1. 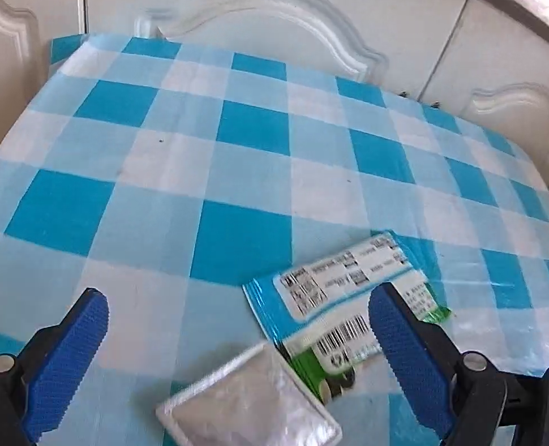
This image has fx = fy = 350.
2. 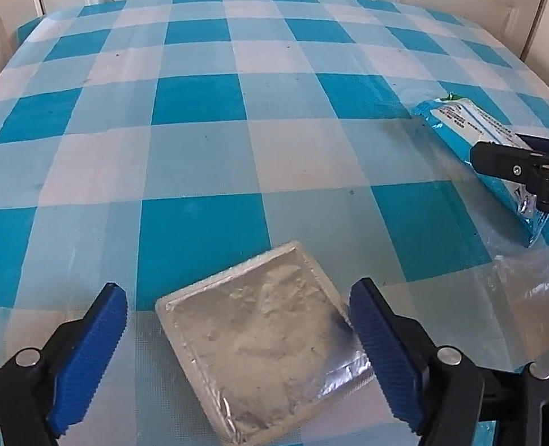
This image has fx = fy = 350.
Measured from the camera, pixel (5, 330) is 0.108 m away.
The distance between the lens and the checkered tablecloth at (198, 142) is 0.183 m.
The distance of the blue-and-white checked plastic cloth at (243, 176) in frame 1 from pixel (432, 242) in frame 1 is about 0.150 m.
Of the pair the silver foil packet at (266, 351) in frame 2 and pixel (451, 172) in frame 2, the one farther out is pixel (451, 172) in frame 2.
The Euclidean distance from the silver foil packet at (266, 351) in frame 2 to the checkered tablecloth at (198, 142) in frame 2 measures 0.118 m.
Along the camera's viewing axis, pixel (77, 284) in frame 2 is 0.126 m out.
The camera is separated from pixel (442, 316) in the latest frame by 0.137 m.
